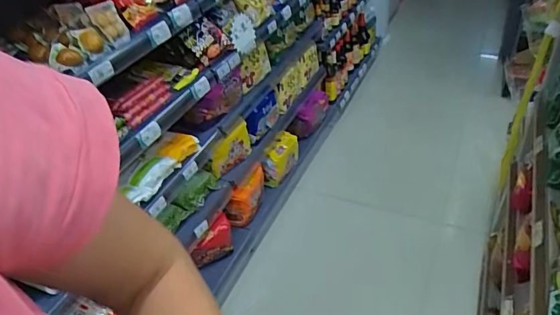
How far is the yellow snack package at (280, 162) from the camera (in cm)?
175.4
